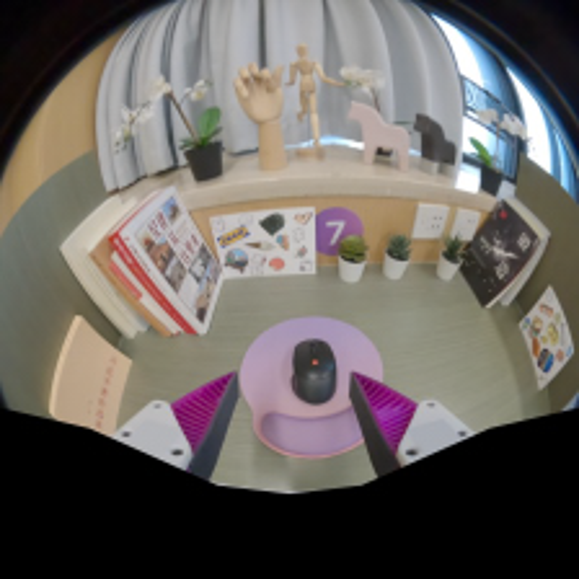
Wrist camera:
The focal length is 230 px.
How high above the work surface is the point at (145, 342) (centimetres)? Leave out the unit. 0.0
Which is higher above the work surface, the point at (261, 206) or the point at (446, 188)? point at (446, 188)
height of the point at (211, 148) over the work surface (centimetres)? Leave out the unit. 28.5
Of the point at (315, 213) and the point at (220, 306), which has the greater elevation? point at (315, 213)
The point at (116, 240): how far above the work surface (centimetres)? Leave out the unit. 23.0
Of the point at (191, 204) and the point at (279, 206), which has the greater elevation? point at (191, 204)
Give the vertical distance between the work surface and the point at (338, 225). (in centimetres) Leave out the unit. 10.7
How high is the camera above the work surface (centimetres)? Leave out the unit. 34.2
